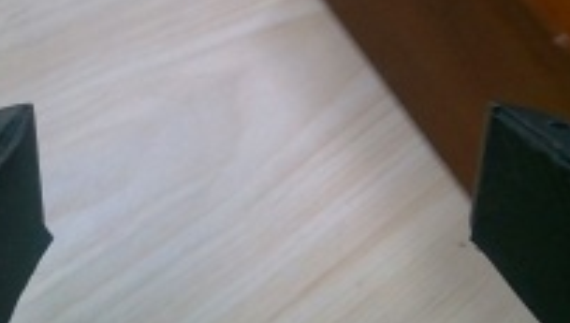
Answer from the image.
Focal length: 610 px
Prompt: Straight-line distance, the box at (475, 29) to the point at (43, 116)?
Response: Around 11.9 cm.

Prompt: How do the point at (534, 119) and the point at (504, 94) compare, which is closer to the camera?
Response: The point at (534, 119).

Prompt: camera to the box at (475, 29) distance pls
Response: Around 16.6 cm.

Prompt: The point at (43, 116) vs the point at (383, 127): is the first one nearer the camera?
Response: Yep.

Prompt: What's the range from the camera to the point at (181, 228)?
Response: Around 16.4 cm.

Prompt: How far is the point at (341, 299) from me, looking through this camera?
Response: Around 17.2 cm.

